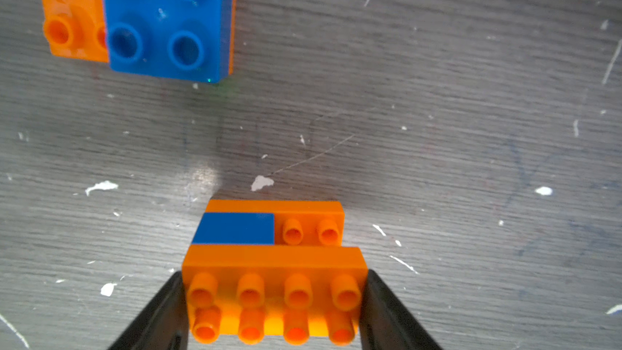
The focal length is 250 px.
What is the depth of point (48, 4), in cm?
7.7
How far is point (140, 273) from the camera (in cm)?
13.0
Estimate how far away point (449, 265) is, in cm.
12.9
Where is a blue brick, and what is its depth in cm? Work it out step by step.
Pixel: (224, 227)
Opposite edges: (197, 228), (273, 229)
Size in pixels = √((273 − 197)² + (229 − 228)²) = 76 px
True size ≈ 2.9 cm
Depth = focal length × true size ÷ size in pixels = 250 × 2.9 ÷ 76 = 9.5 cm
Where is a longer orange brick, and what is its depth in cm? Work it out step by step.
Pixel: (289, 291)
Opposite edges: (186, 293), (361, 296)
Size in pixels = √((361 − 186)² + (296 − 293)²) = 175 px
True size ≈ 5.6 cm
Depth = focal length × true size ÷ size in pixels = 250 × 5.6 ÷ 175 = 8.0 cm
